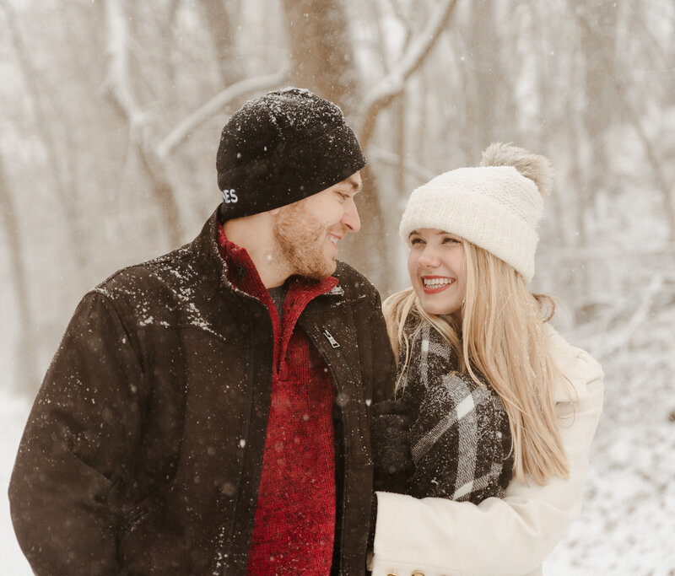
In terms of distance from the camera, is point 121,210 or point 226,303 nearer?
point 226,303

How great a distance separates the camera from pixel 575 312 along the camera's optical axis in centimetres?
1070

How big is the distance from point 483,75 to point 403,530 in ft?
29.7

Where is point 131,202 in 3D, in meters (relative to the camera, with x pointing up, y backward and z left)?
(1.64, -11.08, 3.97)

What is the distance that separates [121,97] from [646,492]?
7.15m

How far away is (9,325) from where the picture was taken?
69.8 feet

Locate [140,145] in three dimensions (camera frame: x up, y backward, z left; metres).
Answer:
(1.43, -5.79, 1.98)

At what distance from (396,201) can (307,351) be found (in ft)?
16.1

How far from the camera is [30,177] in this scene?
46.2 ft

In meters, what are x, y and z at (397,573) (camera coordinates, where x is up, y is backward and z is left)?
(-1.13, -2.28, -0.24)

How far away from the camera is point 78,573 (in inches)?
69.5

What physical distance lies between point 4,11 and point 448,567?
11.6m

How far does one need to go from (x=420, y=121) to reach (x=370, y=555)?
1017cm

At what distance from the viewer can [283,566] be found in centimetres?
205

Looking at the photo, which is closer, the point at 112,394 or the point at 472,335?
the point at 112,394

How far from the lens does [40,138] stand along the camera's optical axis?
12867 millimetres

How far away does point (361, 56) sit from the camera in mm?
7680

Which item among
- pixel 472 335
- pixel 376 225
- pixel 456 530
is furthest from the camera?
pixel 376 225

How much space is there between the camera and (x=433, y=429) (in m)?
2.40

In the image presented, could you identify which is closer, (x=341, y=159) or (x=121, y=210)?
(x=341, y=159)

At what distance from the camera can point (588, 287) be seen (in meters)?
10.9

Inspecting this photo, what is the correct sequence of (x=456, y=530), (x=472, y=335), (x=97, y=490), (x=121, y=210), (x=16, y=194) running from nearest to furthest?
(x=97, y=490)
(x=456, y=530)
(x=472, y=335)
(x=121, y=210)
(x=16, y=194)

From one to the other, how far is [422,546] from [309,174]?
1536 mm
